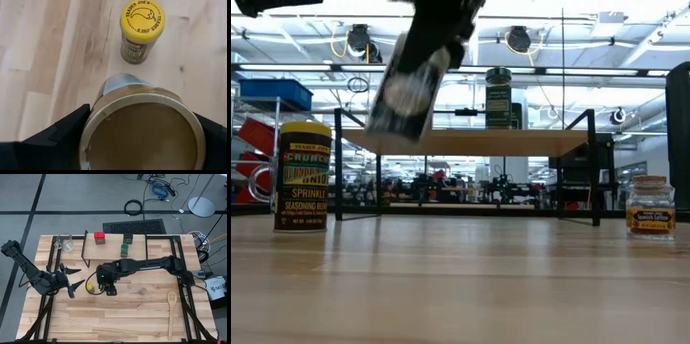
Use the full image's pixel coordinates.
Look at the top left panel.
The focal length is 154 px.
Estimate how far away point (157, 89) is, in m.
0.073
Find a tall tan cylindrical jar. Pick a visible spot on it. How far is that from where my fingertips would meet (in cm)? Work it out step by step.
Where the fingertips would meet: pixel (134, 112), depth ≈ 10.9 cm
Tall tan cylindrical jar: pixel (142, 127), depth ≈ 6.7 cm
Forward = object depth - fingertip depth = 6.7 - 10.9 = -4.2 cm
Right of the fingertips ≈ 0.0 cm
Down from the fingertips ≈ 0.0 cm
Distance = √(forward² + right² + down²) = √((-4.2)² + 0.0² + 0.0²) = 4.2 cm
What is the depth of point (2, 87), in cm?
26.8
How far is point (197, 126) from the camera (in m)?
0.069
